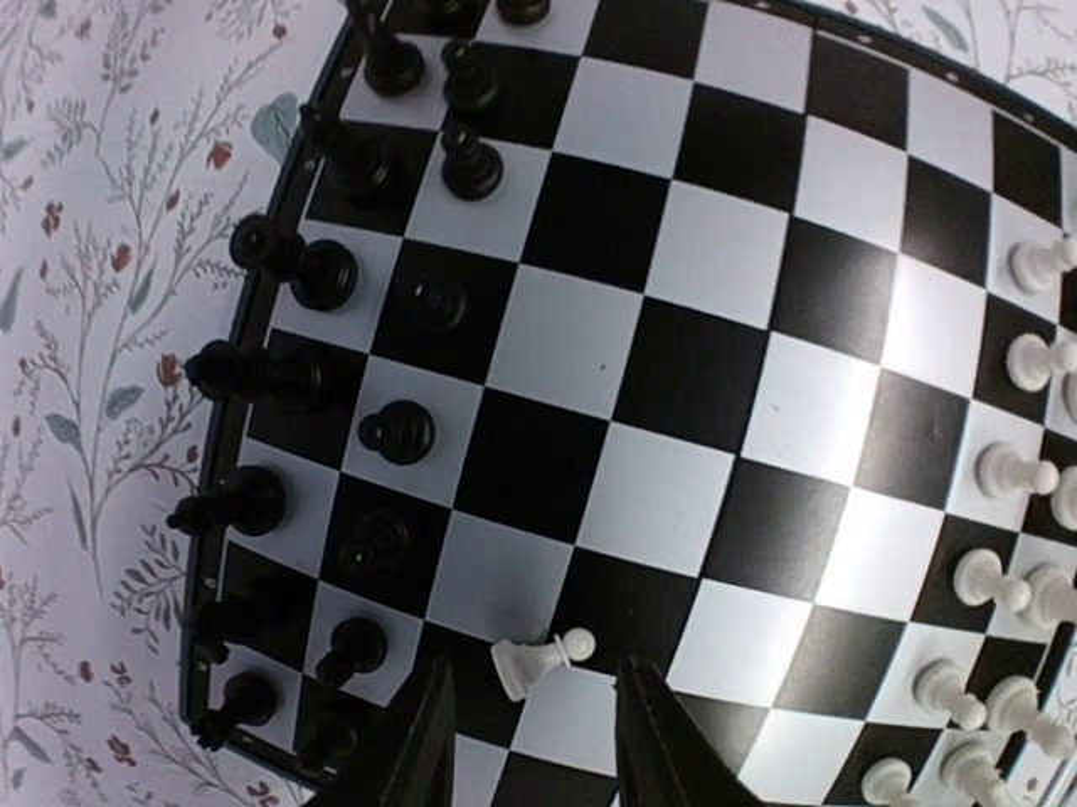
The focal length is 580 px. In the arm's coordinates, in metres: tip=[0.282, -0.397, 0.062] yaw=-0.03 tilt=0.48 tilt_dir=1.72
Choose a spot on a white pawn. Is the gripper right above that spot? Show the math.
White pawn: at (981, 580)
Spot straight below the gripper: (552, 609)
Error right in the picture ≈ 0.115 m
Error up in the picture ≈ 0.003 m
Picture right, in the arm's axes = (cos(yaw), sin(yaw)) = (cos(-0.03), sin(-0.03)) = (1.000, -0.030)
Picture up, in the arm's axes = (-sin(yaw), cos(yaw)) = (0.030, 1.000)
Move = error right · picture right + error up · picture up = 0.115 · (1.000, -0.030) + 0.003 · (0.030, 1.000) = (0.115, 0.000) m
New position = tip + move = (0.282, -0.397) + (0.115, 0.000) = (0.397, -0.397) m
Length of the move = √(0.115² + 0.000²) = 0.115 m
Lined up (within 0.02 m)? 0.115 ≥ 0.02, so no
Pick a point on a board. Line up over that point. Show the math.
Board: at (719, 395)
Spot straight below the gripper: (552, 609)
Error right in the picture ≈ 0.039 m
Error up in the picture ≈ 0.053 m
Picture right, in the arm's axes = (cos(yaw), sin(yaw)) = (cos(-0.03), sin(-0.03)) = (1.000, -0.030)
Picture up, in the arm's axes = (-sin(yaw), cos(yaw)) = (0.030, 1.000)
Move = error right · picture right + error up · picture up = 0.039 · (1.000, -0.030) + 0.053 · (0.030, 1.000) = (0.041, 0.052) m
New position = tip + move = (0.282, -0.397) + (0.041, 0.052) = (0.323, -0.345) m
Length of the move = √(0.041² + 0.052²) = 0.066 m
Already lined up (within 0.02 m)? 0.066 ≥ 0.02, so no
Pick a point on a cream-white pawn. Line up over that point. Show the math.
Cream-white pawn: at (966, 772)
Spot straight below the gripper: (552, 609)
Error right in the picture ≈ 0.131 m
Error up in the picture ≈ -0.065 m
Picture right, in the arm's axes = (cos(yaw), sin(yaw)) = (cos(-0.03), sin(-0.03)) = (1.000, -0.030)
Picture up, in the arm's axes = (-sin(yaw), cos(yaw)) = (0.030, 1.000)
Move = error right · picture right + error up · picture up = 0.131 · (1.000, -0.030) + (-0.065) · (0.030, 1.000) = (0.129, -0.069) m
New position = tip + move = (0.282, -0.397) + (0.129, -0.069) = (0.411, -0.466) m
Length of the move = √(0.129² + (-0.069)²) = 0.146 m
Already lined up (within 0.02 m)? 0.146 ≥ 0.02, so no
